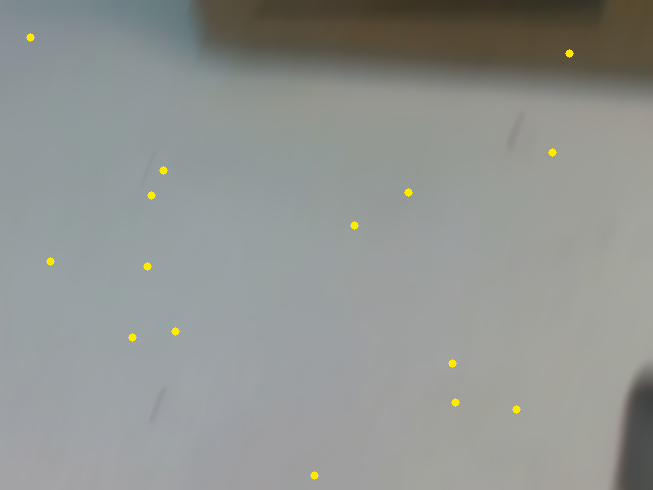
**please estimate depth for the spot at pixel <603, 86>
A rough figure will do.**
Its depth is about 56 centimeters.

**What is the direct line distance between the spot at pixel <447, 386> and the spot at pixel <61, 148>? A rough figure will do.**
~30 centimeters

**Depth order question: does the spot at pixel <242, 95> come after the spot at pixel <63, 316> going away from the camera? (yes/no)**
Yes

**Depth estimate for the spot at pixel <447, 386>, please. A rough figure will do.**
The spot at pixel <447, 386> sits about 46 centimeters away.

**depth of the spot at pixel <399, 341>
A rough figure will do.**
Maybe 48 centimeters.

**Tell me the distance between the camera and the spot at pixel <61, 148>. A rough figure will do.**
67 centimeters or so.

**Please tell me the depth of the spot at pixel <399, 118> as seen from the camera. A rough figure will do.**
I'd estimate 59 centimeters.

